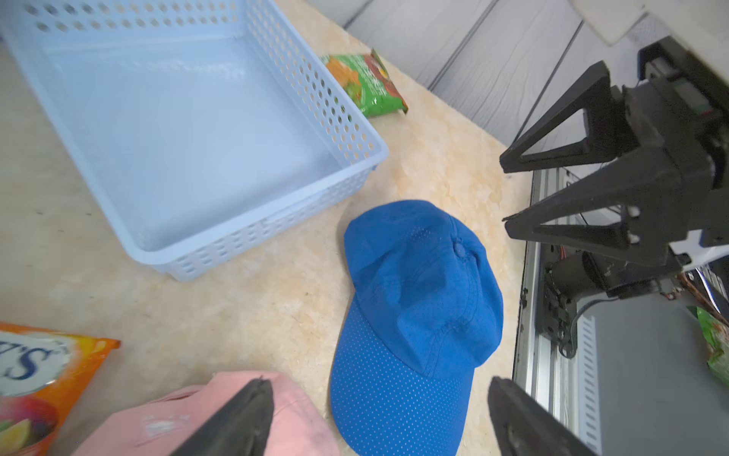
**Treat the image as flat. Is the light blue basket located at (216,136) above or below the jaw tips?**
Above

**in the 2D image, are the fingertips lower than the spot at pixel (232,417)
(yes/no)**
No

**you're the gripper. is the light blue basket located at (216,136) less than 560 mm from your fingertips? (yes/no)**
Yes

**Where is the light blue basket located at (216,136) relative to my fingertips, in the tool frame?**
188 mm to the left, 55 mm up, 264 mm forward

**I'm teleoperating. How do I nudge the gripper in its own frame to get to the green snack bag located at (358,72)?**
23 mm to the left, 129 mm up, 398 mm forward

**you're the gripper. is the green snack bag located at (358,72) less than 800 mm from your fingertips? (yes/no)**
Yes

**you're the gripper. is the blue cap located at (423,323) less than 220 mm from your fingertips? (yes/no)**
Yes

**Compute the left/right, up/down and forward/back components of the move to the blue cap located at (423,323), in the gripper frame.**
48 mm to the right, 87 mm down, 121 mm forward

